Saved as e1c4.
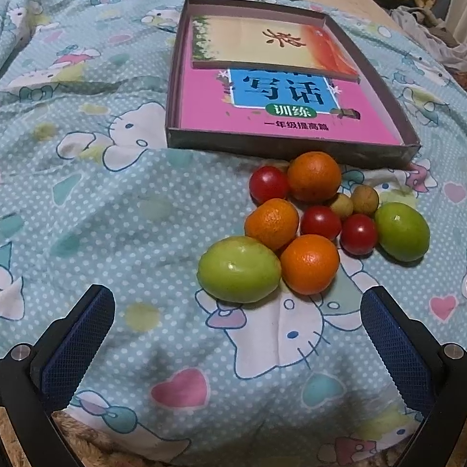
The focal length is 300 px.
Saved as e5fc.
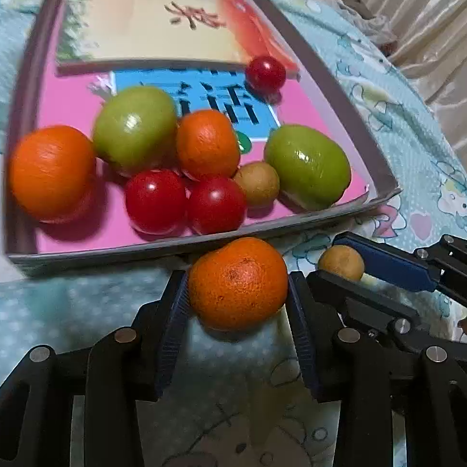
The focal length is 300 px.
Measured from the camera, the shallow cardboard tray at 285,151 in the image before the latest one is 22.0 cm away.
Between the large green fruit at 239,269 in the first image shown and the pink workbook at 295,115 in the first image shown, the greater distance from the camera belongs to the pink workbook.
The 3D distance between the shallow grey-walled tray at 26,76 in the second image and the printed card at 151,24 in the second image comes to 11.6 cm.
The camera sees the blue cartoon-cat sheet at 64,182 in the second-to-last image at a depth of 19.4 cm.
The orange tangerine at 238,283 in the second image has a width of 4.0 cm.
